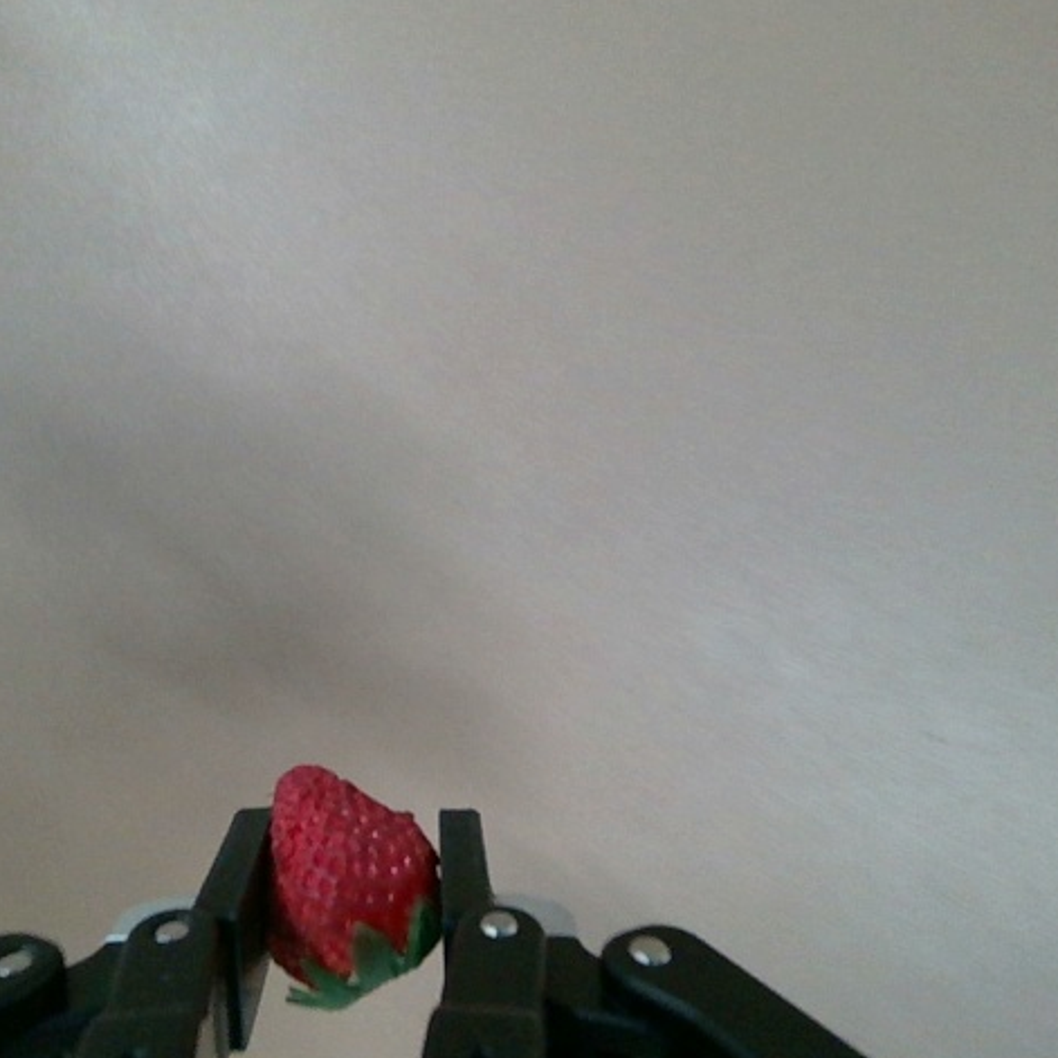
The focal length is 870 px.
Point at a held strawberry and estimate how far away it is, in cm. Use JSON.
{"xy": [340, 886], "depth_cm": 12.8}
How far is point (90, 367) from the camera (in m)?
0.252
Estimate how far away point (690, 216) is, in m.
0.233
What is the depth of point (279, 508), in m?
0.244
